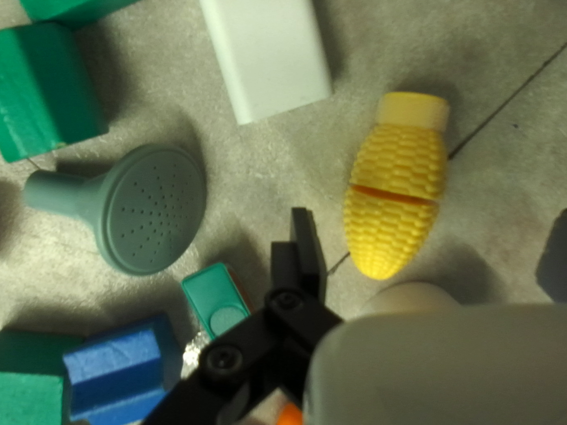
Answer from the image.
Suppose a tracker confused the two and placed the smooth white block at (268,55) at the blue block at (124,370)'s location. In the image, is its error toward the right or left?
left
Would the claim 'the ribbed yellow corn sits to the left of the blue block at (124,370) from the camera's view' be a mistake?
yes
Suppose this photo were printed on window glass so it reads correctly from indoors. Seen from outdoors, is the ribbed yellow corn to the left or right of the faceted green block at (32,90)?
left
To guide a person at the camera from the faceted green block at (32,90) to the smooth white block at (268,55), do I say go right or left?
right
